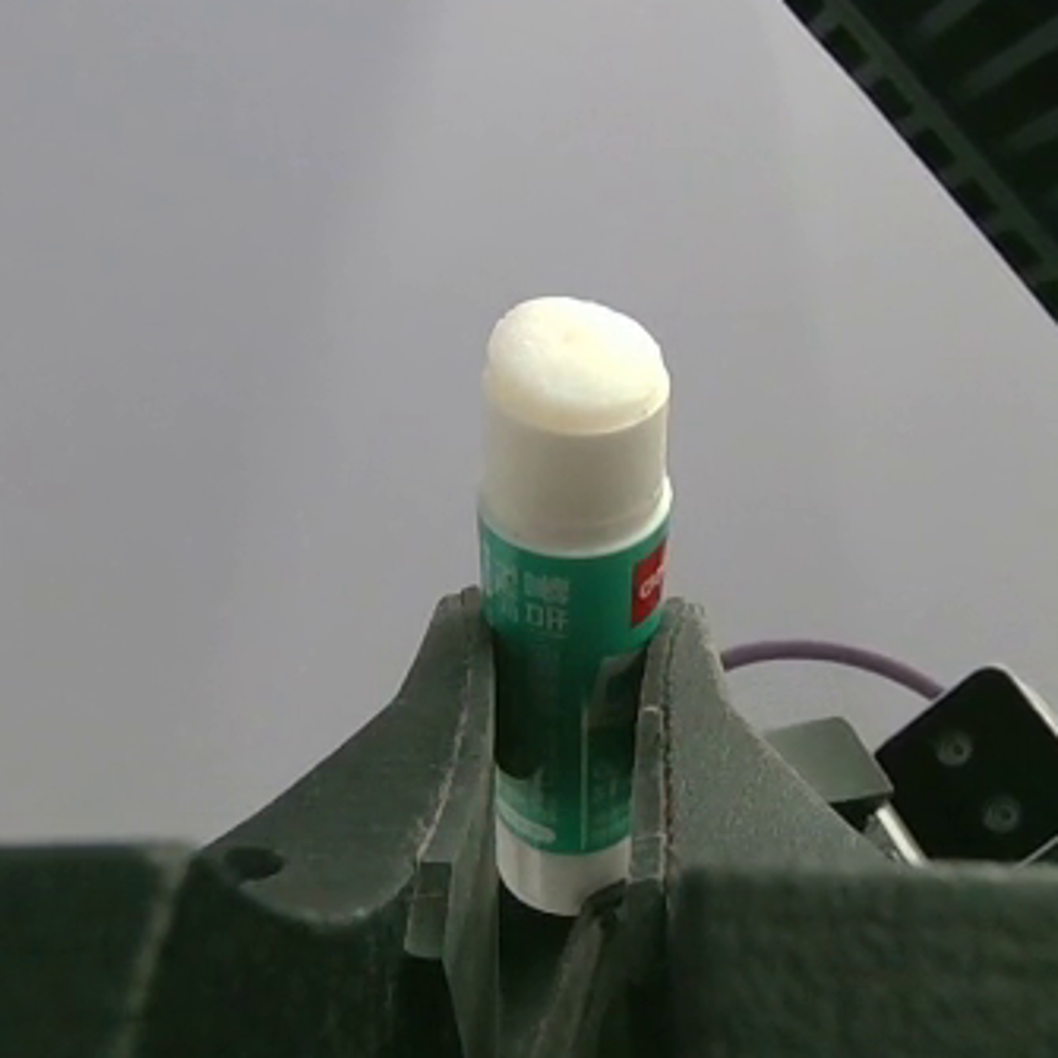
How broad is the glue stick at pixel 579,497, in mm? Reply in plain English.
From the image, the width of the glue stick at pixel 579,497 is estimated at 18 mm.

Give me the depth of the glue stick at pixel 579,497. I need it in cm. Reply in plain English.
The range from the camera to the glue stick at pixel 579,497 is 11.5 cm.

